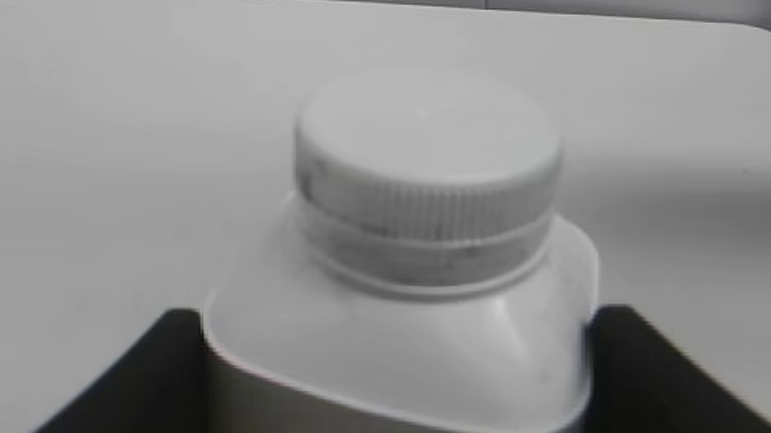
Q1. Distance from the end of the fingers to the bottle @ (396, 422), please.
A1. Distance is 28 mm.

